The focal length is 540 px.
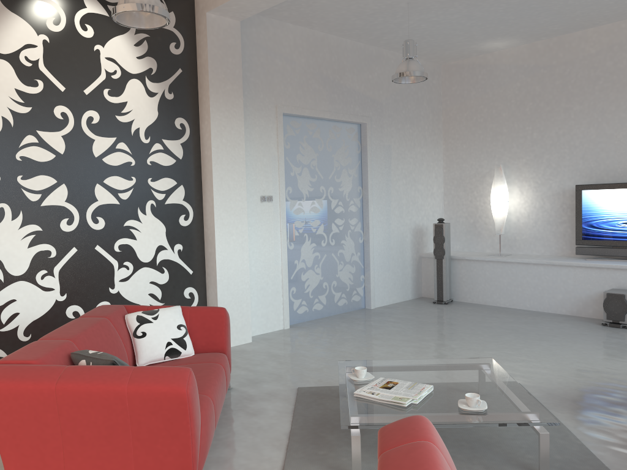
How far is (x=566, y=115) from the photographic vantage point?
23.0 feet

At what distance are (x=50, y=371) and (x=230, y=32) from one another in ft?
13.1

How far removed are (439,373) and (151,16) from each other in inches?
124

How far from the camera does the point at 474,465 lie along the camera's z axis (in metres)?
2.89

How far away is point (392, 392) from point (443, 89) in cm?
626

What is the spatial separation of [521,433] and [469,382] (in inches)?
16.1

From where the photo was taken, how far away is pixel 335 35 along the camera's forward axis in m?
6.72

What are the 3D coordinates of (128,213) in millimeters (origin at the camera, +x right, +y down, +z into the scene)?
(-1690, -198, 4954)

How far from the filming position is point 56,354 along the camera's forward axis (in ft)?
8.89

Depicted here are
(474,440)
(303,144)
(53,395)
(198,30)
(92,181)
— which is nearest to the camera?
(53,395)

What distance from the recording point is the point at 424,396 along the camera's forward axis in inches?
123

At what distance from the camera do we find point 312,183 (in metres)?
6.64

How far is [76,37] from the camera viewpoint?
4.61 metres

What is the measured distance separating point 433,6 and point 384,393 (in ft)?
14.4

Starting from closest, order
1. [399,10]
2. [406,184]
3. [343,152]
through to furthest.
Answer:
1. [399,10]
2. [343,152]
3. [406,184]

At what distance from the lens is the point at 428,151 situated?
320 inches

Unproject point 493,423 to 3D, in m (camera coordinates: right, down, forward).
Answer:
(0.90, 0.95, 2.73)

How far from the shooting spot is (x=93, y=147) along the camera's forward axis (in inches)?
186

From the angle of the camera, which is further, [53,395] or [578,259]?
[578,259]

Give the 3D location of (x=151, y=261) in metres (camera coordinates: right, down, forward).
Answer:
(-1.53, 0.25, 5.12)

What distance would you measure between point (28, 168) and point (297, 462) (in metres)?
3.17

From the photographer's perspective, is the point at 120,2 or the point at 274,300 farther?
the point at 274,300

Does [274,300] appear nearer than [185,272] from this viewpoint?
No
